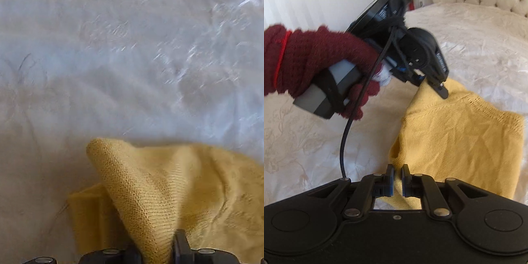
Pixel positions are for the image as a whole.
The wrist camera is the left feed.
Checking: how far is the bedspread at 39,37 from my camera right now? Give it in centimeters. 22.2 cm.
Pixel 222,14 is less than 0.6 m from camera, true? Yes.
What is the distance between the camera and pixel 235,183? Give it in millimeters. 187 mm.
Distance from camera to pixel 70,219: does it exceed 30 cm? No.
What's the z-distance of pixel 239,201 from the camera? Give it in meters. 0.184 m.
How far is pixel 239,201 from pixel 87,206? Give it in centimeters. 9.7 cm.
